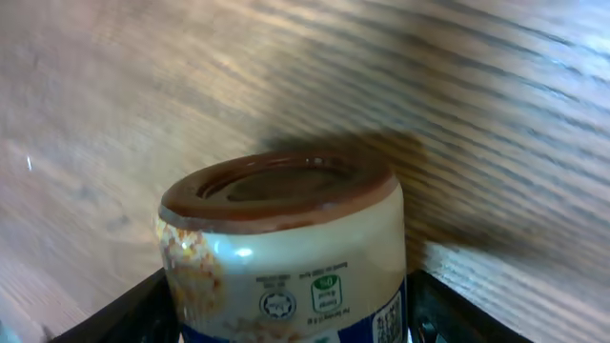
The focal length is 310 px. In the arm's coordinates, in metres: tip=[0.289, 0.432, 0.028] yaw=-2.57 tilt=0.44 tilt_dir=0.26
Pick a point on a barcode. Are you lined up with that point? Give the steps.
Barcode: pixel (390, 314)
Spot straight below the gripper: (337, 233)
Gap right in the picture ≈ 0.028 m
Gap up in the picture ≈ 0.006 m (measured parallel to the ground, though from here the point appears below the landing spot)
Picture right, in the arm's axes = (cos(yaw), sin(yaw)) = (cos(-2.57), sin(-2.57)) = (-0.841, -0.541)
Picture up, in the arm's axes = (-sin(yaw), cos(yaw)) = (0.541, -0.841)
Move = gap right × picture right + gap up × picture up = 0.028 × (-0.841, -0.541) + 0.006 × (0.541, -0.841) = (-0.020, -0.020) m
New position = tip + move = (0.289, 0.432) + (-0.020, -0.020) = (0.269, 0.412) m
Distance to move = √((-0.020)² + (-0.020)²) = 0.028 m
Lined up (within 0.02 m)? 0.028 ≥ 0.02, so no
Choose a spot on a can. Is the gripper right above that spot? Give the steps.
Can: pixel (285, 249)
Spot straight below the gripper: (337, 233)
Gap right in the picture ≈ 0.008 m (measured parallel to the ground, though from here the point appears left of the landing spot)
Gap up in the picture ≈ 0.028 m (measured parallel to the ground, though from here the point appears below the landing spot)
Picture right, in the arm's axes = (cos(yaw), sin(yaw)) = (cos(-2.57), sin(-2.57)) = (-0.841, -0.541)
Picture up, in the arm's axes = (-sin(yaw), cos(yaw)) = (0.541, -0.841)
Move = gap right × picture right + gap up × picture up = 0.008 × (-0.841, -0.541) + 0.028 × (0.541, -0.841) = (0.008, -0.028) m
New position = tip + move = (0.289, 0.432) + (0.008, -0.028) = (0.297, 0.404) m
Distance to move = √(0.008² + (-0.028)²) = 0.029 m
Lined up (within 0.02 m)? 0.029 ≥ 0.02, so no
